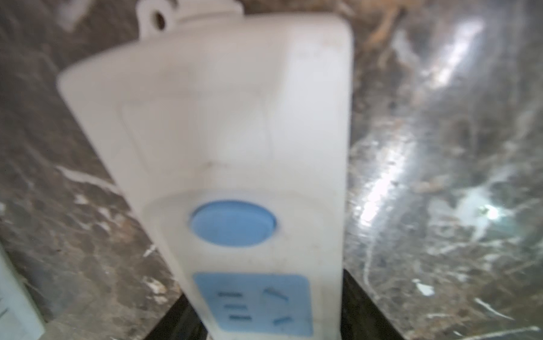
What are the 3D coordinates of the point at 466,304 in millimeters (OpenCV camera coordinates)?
(99, 64, 102)

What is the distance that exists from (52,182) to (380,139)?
13.2 cm

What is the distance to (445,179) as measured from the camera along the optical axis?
0.067 m

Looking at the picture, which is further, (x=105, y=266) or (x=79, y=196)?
(x=105, y=266)

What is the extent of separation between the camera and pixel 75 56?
60mm

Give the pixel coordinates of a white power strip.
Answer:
[236,126]

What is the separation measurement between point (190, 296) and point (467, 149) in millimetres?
97

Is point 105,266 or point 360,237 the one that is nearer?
point 360,237

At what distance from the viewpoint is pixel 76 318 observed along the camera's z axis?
6.51 inches

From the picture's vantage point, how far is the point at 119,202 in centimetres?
9.1

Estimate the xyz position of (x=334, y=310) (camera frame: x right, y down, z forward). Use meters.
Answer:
(0.019, 0.040, 0.063)

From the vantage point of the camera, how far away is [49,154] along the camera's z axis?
81mm

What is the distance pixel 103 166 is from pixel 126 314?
12.8 cm

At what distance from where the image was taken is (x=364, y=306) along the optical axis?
6.9 cm

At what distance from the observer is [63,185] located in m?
0.089

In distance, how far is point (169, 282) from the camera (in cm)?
12.2

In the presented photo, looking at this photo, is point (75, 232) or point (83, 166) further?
point (75, 232)

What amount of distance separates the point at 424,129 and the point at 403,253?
54 mm
